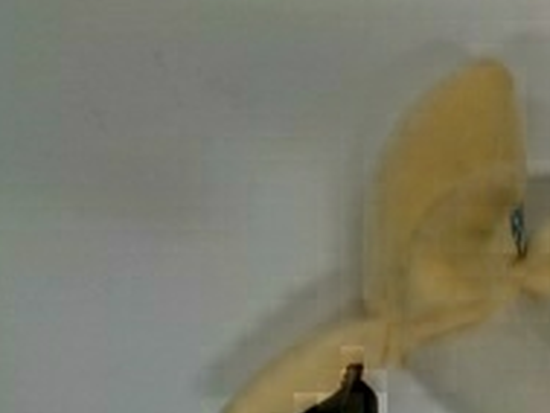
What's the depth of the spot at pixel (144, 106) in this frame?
266mm
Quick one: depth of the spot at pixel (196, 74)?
264mm
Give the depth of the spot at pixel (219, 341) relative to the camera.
262mm
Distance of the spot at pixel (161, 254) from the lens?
264mm
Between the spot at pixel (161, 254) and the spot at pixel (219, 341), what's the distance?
30mm
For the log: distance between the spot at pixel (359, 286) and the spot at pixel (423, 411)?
40mm
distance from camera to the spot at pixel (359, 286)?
259mm
